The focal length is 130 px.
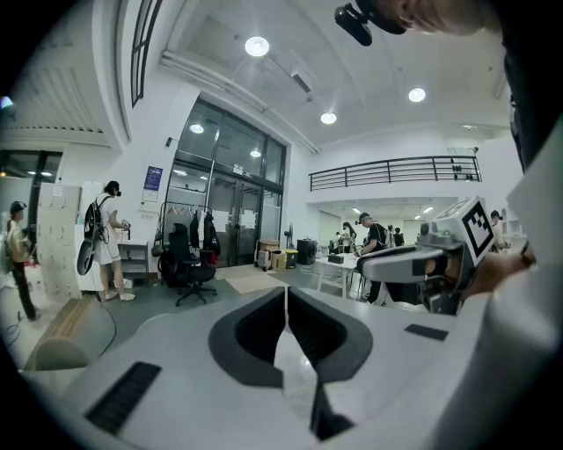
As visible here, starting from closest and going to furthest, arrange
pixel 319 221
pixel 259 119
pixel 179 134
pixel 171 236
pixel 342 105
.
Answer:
pixel 171 236, pixel 179 134, pixel 342 105, pixel 259 119, pixel 319 221

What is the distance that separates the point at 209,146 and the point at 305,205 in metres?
3.77

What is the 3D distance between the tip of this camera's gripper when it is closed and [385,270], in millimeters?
109

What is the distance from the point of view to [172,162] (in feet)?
6.93

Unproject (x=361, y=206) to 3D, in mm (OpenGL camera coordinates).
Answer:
(2950, 610, -4704)

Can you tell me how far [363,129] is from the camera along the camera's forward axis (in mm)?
3483

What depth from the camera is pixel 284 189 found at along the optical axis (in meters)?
4.60

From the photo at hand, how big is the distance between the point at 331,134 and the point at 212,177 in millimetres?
4201

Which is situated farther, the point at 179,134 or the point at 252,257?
the point at 252,257

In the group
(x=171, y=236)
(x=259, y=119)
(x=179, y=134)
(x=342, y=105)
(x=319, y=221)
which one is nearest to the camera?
(x=171, y=236)

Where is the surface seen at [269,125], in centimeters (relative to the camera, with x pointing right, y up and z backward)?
(-49.3, 316.3, -370.9)

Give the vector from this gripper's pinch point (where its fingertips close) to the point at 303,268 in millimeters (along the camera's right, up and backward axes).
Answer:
(534, -1314, -3691)

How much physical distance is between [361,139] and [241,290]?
565.3 centimetres

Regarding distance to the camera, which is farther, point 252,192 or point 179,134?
point 252,192

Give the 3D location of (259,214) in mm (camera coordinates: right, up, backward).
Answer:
(-763, 241, -4012)

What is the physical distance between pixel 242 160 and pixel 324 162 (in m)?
3.12

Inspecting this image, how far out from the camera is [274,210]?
14.523 ft

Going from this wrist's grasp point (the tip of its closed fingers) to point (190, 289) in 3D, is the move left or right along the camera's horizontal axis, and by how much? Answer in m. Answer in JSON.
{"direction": "left", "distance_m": 1.437}

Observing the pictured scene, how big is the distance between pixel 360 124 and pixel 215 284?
583.6cm

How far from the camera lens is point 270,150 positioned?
4.30 m

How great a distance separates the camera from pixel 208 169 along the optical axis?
287.3cm

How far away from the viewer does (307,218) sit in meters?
5.16

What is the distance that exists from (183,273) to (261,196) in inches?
120.47

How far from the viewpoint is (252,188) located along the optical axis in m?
3.83

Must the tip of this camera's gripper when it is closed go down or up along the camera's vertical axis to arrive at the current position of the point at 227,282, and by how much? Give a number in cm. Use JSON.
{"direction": "down", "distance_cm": 116.0}

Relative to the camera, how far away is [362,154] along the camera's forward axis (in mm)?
3792

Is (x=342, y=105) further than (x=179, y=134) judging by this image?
Yes
